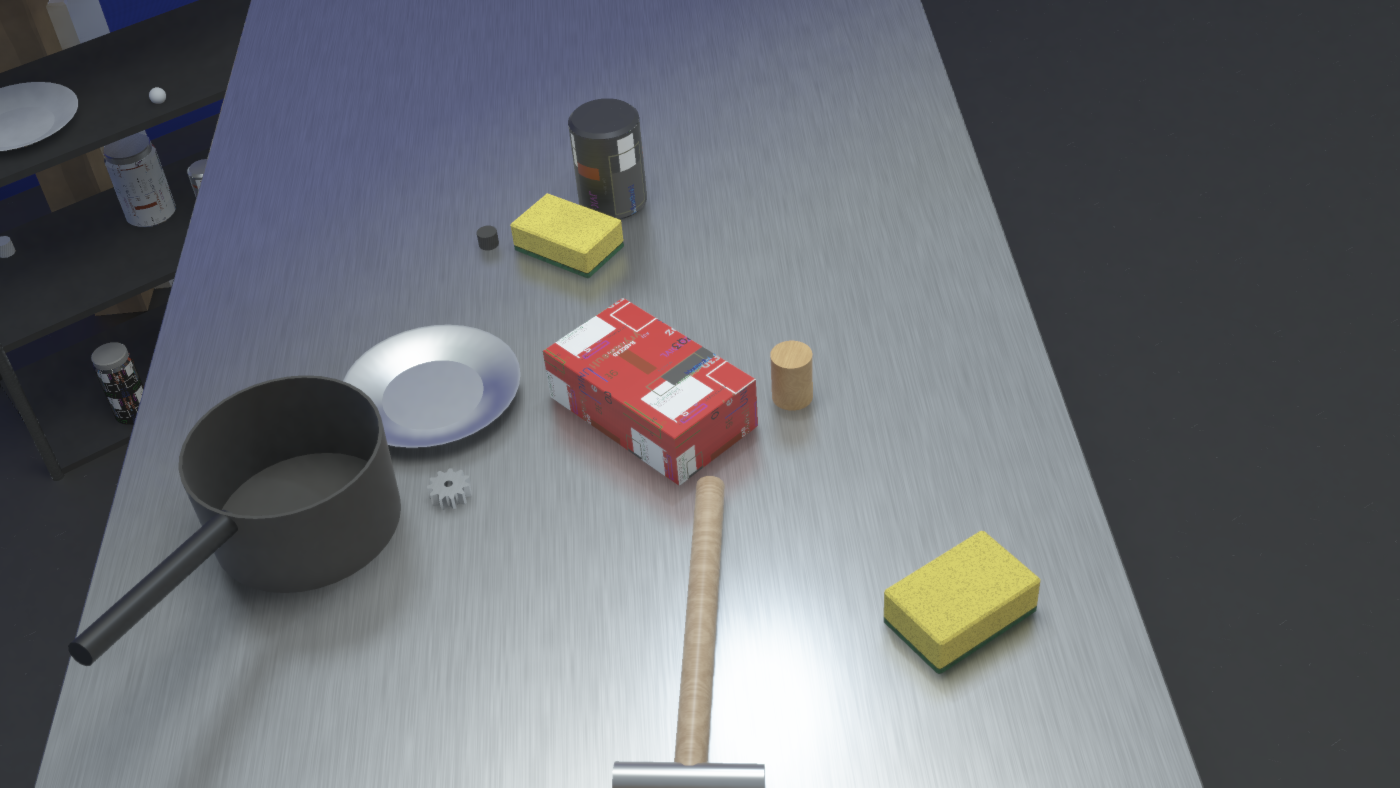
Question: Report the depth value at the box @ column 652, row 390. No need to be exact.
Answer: Approx. 139 centimeters.

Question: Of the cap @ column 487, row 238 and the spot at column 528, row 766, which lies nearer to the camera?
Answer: The spot at column 528, row 766.

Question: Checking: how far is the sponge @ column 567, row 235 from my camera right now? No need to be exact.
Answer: Approx. 160 centimeters.

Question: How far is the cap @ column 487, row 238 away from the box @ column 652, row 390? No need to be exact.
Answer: Approx. 35 centimeters.

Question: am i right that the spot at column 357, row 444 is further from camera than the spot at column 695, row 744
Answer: Yep.

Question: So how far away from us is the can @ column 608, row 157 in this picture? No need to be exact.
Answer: Approx. 161 centimeters.

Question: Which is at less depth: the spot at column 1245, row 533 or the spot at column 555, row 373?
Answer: The spot at column 555, row 373.

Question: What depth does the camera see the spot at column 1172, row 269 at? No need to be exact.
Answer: Approx. 299 centimeters.

